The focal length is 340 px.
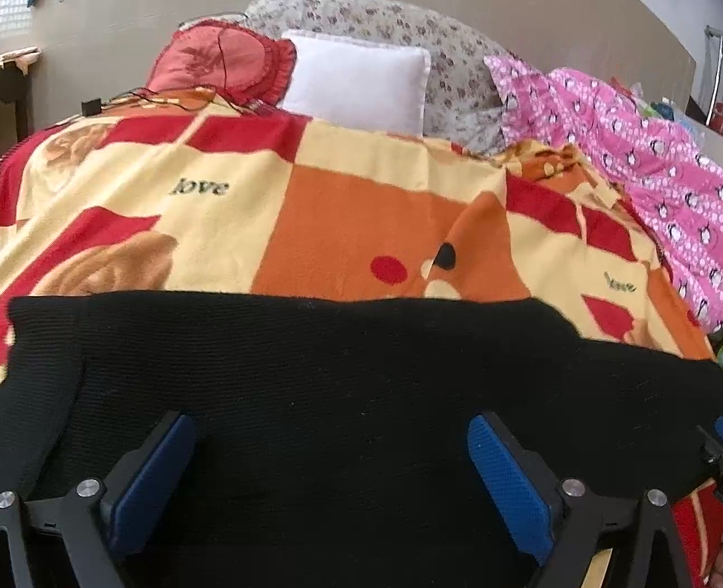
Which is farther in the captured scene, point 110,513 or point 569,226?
point 569,226

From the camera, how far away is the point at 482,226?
299mm

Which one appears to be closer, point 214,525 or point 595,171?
point 214,525

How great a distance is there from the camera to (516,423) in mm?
135

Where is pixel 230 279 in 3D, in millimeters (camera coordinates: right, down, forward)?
(-78, -9, 196)

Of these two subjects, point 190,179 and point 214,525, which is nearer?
point 214,525

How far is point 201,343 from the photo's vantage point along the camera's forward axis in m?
0.126

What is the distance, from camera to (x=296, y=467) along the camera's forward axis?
0.107m

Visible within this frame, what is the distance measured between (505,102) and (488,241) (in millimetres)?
808

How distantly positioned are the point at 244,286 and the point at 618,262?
45.2cm

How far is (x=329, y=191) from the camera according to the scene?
28.9cm

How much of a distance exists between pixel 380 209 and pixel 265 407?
211mm

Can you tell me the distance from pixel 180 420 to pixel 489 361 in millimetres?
132

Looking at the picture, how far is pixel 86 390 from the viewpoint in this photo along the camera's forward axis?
100 mm

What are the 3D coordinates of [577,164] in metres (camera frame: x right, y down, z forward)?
(0.568, -0.343, 0.720)

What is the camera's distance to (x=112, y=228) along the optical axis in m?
0.205

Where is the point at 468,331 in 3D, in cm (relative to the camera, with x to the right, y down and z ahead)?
(5.3, 1.8, 16.1)

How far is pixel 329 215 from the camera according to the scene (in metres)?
0.268

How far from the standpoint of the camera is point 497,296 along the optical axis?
246 millimetres

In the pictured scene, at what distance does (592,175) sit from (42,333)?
39.51 inches

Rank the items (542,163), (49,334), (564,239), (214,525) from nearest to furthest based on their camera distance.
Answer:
(214,525) < (49,334) < (564,239) < (542,163)

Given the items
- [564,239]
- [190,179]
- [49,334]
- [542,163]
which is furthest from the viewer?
[542,163]

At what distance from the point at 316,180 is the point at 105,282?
0.196m
